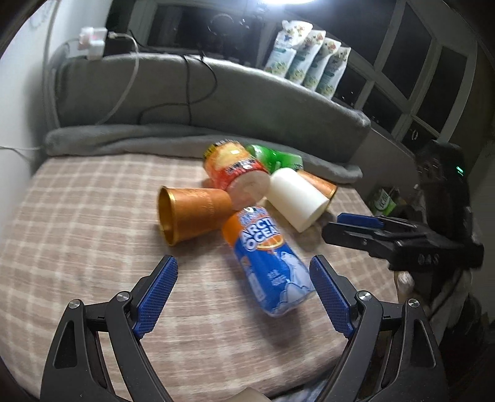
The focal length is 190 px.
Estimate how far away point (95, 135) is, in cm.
26.9
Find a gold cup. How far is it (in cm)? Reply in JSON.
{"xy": [188, 212], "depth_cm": 19.8}
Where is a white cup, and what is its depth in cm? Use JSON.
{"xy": [291, 194], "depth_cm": 28.5}
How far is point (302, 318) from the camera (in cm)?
20.1
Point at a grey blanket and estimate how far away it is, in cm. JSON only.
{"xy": [167, 140], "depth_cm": 33.5}
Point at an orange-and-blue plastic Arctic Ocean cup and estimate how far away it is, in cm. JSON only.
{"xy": [279, 280], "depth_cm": 17.0}
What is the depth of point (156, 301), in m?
0.080
